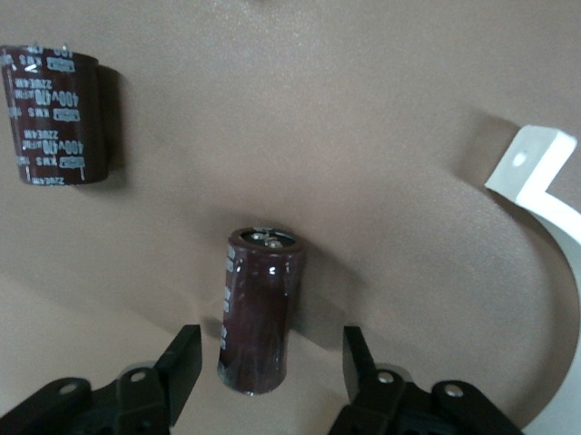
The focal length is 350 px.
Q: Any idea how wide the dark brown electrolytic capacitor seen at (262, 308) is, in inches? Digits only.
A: 1.1
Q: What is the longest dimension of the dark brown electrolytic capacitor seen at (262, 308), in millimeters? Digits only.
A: 66
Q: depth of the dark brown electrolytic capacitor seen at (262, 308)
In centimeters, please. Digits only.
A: 12.7
